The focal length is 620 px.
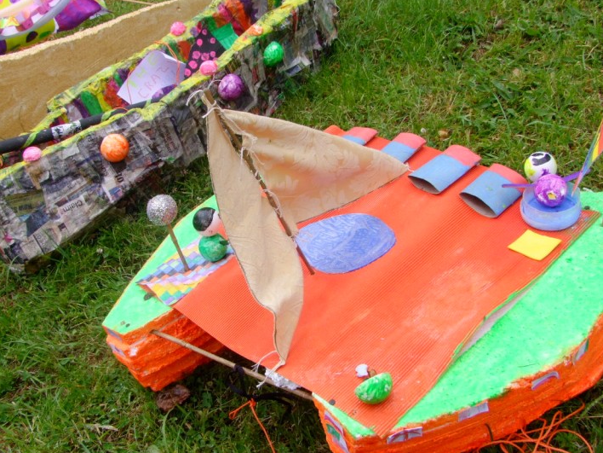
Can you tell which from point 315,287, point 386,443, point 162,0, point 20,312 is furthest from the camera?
point 162,0

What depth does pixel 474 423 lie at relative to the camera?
166cm

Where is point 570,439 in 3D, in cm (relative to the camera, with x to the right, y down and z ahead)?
(79, 63, 187)

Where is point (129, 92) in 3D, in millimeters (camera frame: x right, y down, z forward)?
(-980, -760, 3456)

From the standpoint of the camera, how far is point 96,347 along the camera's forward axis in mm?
2582

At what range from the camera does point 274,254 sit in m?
1.79

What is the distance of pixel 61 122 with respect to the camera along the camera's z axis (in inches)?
126

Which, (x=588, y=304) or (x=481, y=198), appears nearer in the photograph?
(x=588, y=304)

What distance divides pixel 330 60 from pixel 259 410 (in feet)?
7.29

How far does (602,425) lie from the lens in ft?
6.22

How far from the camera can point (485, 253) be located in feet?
6.41

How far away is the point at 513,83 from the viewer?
3103mm

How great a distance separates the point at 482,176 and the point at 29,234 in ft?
6.65

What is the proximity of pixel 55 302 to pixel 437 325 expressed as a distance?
1810 mm

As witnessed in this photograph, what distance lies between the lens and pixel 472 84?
3189 mm

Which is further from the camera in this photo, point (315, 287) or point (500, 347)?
point (315, 287)

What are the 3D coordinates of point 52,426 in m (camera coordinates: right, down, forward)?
(-0.93, 0.75, 2.28)

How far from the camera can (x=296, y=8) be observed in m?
3.34

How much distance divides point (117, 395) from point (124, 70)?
1.91 meters

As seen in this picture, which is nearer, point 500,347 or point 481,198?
point 500,347

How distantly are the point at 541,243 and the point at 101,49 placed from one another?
10.1ft

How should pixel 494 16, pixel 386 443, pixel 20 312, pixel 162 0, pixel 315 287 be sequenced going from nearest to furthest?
pixel 386 443, pixel 315 287, pixel 20 312, pixel 494 16, pixel 162 0

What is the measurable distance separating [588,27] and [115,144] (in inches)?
96.1
